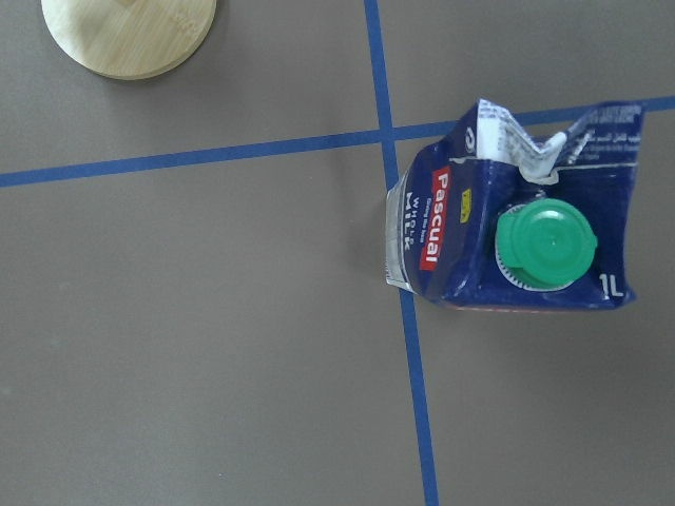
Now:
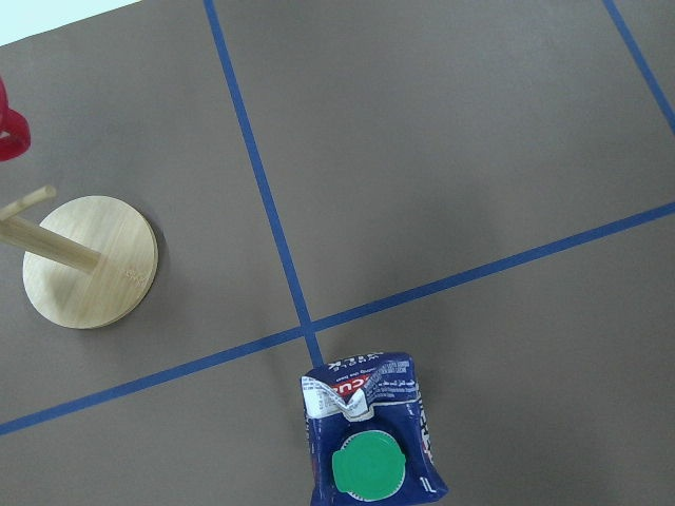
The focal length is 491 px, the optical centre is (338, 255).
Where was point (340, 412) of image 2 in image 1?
[516, 165]
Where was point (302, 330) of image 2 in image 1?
[379, 135]
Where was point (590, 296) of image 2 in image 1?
out of view
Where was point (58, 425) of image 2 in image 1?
[69, 188]
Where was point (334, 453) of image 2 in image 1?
[502, 217]
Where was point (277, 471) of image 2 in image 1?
[323, 289]
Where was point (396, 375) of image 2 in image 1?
[612, 127]
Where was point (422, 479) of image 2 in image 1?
[604, 277]
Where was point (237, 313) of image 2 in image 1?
[305, 99]
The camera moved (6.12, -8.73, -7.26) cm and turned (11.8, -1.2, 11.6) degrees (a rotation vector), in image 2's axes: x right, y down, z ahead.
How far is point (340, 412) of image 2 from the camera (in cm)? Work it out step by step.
In image 1: (516, 165)
Lens distortion: small
Without the rotation = (516, 165) rotated by (-11.8, 1.2, -11.6) degrees = (512, 232)
Shift in y = 232 - 412 = -180 px
Pixels from centre = 232 - 255 = -23 px
Depth = (focal length * move down - pixels from centre * move ahead) / shift = (491 * (-8.73) - (-23) * (-7.26)) / (-180) = (-4286.43 - 166.98) / (-180) = -4453.41 / (-180) = 24.7 cm
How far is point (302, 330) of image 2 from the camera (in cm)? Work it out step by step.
In image 1: (379, 135)
Lens distortion: small
Without the rotation = (379, 135) rotated by (-11.8, 1.2, -11.6) degrees = (374, 231)
Shift in y = 231 - 330 = -99 px
Pixels from centre = 231 - 255 = -24 px
Depth = (focal length * move down - pixels from centre * move ahead) / shift = (491 * (-8.73) - (-24) * (-7.26)) / (-99) = (-4286.43 - 174.24) / (-99) = -4460.67 / (-99) = 45.1 cm
